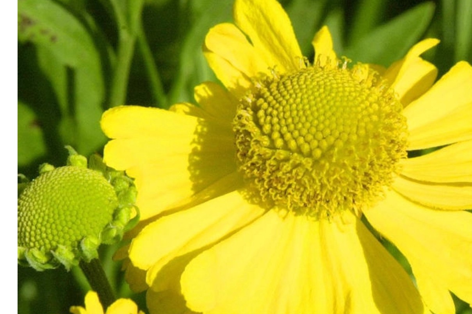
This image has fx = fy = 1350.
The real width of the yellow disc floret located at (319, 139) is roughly 1.9 cm.
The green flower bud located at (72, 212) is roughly 1.4 cm across.
